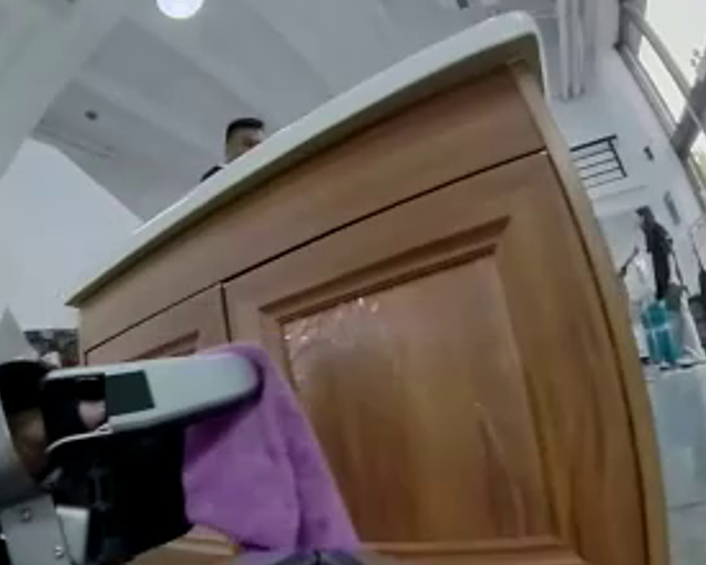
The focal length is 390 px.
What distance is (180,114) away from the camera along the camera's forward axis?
660.8cm

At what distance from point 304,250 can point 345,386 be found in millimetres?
111

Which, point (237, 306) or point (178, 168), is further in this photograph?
point (178, 168)

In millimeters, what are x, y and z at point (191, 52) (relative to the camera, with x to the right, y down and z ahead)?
(-2445, -3726, 5600)

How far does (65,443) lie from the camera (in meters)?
0.135

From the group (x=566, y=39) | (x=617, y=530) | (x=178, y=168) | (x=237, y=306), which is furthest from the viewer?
(x=178, y=168)

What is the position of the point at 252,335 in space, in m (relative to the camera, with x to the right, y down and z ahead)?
(-0.083, 0.043, 0.313)

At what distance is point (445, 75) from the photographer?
0.876ft

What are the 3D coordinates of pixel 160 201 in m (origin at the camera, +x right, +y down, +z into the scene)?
(-4.318, -1.966, 8.307)

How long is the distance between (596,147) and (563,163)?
713.7 centimetres

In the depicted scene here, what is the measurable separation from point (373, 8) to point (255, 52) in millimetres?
1952

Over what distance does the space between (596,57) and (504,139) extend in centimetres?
728.1

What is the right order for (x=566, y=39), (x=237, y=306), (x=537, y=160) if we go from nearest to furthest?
(x=537, y=160), (x=237, y=306), (x=566, y=39)

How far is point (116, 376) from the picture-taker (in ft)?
0.502

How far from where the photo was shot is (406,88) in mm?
274

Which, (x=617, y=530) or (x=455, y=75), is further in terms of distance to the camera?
(x=455, y=75)

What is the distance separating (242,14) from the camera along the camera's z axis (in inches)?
207.21

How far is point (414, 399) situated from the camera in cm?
24.6

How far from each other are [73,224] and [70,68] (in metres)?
2.282

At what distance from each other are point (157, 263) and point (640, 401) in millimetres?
432

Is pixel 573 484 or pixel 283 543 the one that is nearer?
pixel 283 543

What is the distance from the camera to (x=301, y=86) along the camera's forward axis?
669.9 centimetres

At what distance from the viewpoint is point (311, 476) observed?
179 millimetres
